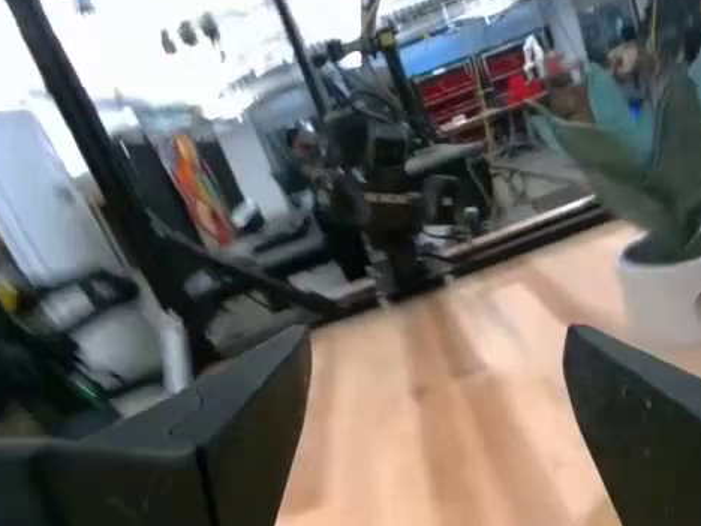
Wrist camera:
What is the depth value of the spot at (x=478, y=15)? In cm, please. No need to be exact.

402

Could you tell me how far apart the spot at (x=59, y=45) and the spot at (x=478, y=15) really are? In cm, please. No need to be exact.

406

Let me know the depth of the spot at (x=319, y=255). In cm, please. No need to be exact.

120

Check: the spot at (x=517, y=147) nearer than 200 cm to camera?

no

Which is closest to the camera between the spot at (x=372, y=402) and the spot at (x=264, y=508)?

spot at (x=264, y=508)

